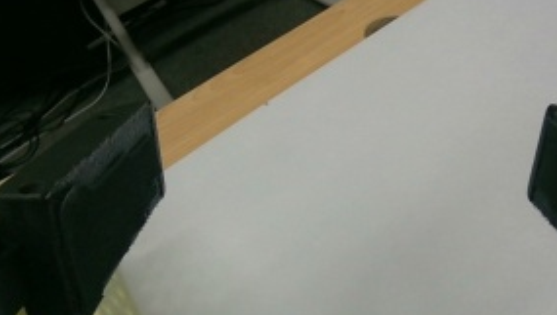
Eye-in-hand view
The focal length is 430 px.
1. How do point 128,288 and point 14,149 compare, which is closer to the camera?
point 128,288
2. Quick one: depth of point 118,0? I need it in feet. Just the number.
5.0
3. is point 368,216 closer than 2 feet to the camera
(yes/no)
yes
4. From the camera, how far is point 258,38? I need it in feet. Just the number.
5.3
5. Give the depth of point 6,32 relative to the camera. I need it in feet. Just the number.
4.9
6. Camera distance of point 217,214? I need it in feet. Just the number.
0.9
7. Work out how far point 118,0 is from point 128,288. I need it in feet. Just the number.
4.9
